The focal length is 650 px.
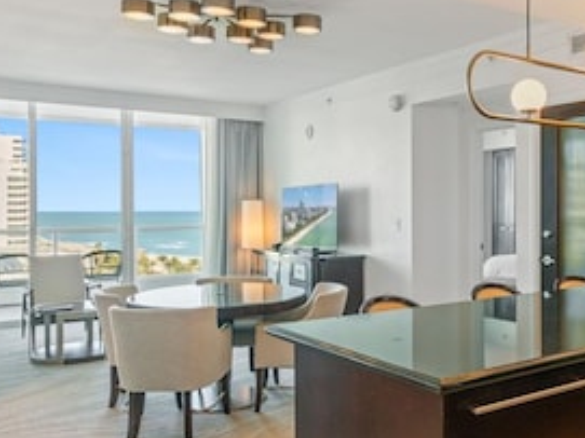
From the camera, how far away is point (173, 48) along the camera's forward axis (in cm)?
581

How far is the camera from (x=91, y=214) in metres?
8.27

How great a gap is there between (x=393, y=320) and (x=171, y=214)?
6.59 m

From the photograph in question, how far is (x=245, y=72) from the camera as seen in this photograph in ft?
21.9

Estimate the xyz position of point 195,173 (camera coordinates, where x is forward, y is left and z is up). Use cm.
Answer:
(878, 121, 60)

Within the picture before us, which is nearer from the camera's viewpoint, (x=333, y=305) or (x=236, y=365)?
(x=333, y=305)

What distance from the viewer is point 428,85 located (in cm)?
588

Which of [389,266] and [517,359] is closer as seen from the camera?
[517,359]

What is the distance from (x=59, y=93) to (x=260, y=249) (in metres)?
2.89

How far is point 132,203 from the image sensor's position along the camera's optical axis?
8.32m

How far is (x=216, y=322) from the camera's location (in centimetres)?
393

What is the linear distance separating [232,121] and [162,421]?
5075mm

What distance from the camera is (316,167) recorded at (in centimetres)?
763

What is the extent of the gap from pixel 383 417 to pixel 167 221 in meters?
7.14

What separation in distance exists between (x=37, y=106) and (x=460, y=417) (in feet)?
24.5

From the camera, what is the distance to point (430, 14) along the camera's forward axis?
449 centimetres

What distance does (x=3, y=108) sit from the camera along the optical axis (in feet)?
26.2

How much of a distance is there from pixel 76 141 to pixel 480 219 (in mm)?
4928

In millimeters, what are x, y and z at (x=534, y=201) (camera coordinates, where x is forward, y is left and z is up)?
(4962, -1941, 139)

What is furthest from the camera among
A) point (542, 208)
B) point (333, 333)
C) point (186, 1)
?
point (542, 208)

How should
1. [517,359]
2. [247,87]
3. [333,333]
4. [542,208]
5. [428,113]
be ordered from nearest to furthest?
[517,359] < [333,333] < [542,208] < [428,113] < [247,87]

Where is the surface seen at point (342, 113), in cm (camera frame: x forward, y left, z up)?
(713, -58, 117)

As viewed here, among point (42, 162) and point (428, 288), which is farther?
point (42, 162)
